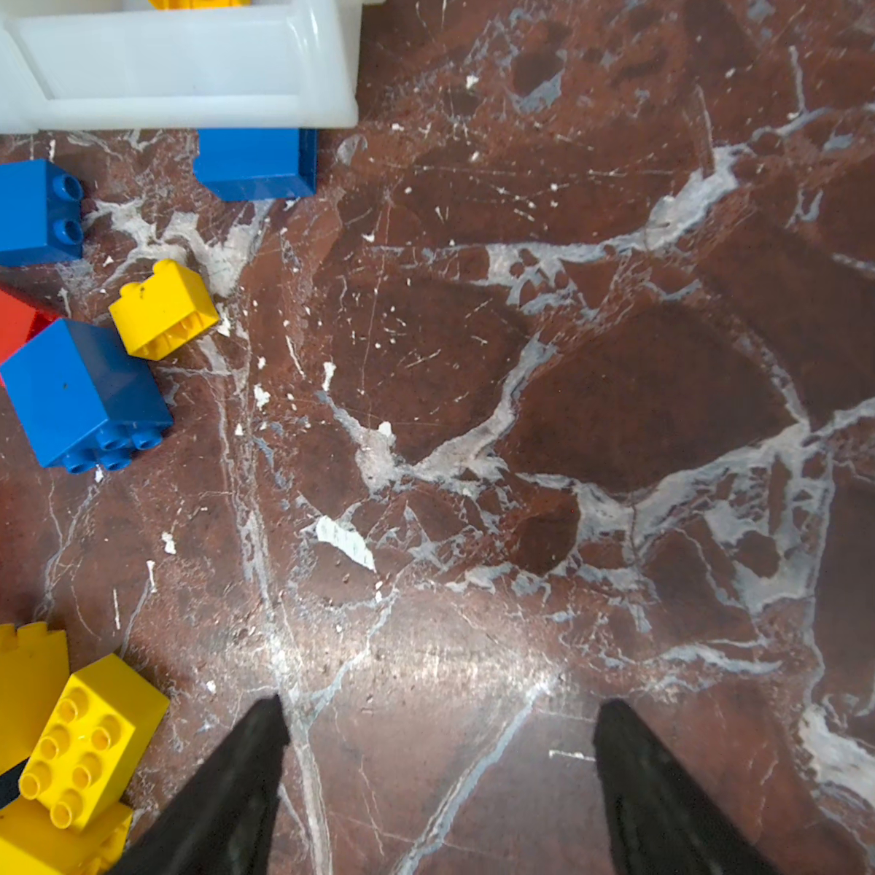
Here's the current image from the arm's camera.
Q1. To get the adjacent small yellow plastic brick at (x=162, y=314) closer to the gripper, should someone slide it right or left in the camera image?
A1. right

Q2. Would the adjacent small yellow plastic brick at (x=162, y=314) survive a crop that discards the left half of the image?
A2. no

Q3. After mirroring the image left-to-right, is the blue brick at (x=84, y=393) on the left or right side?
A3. right

